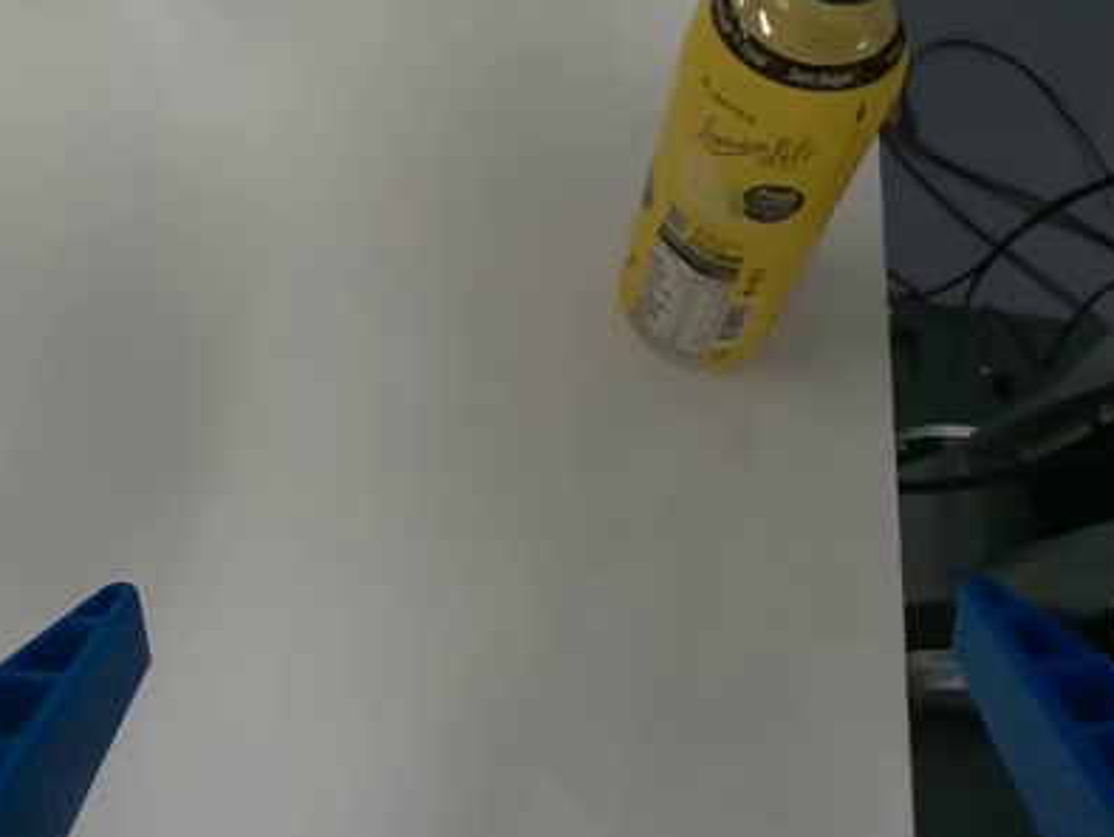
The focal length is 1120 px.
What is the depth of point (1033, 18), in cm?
159.5
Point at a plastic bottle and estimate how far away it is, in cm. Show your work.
Position in the image: (756, 128)
Endpoints: (679, 62), (867, 156)
Size in pixels = sqrt((867 - 679)^2 + (156 - 62)^2) = 210 px
Real size ≈ 6.1 cm
Depth = focal length * real size / size in pixels = 1120 * 6.1 / 210 = 32.5 cm
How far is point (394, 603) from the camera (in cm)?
37.9
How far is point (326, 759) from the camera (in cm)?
35.3
